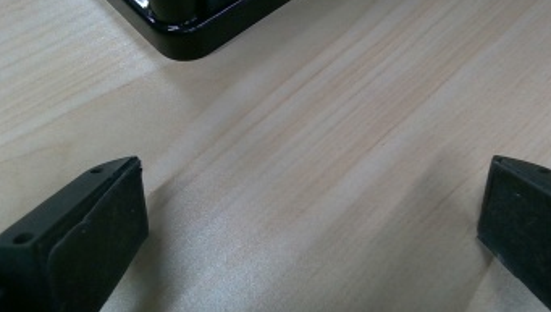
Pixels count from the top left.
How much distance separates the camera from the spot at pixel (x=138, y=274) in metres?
0.094
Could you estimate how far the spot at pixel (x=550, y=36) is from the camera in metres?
0.128
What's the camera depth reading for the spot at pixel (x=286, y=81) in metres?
0.120
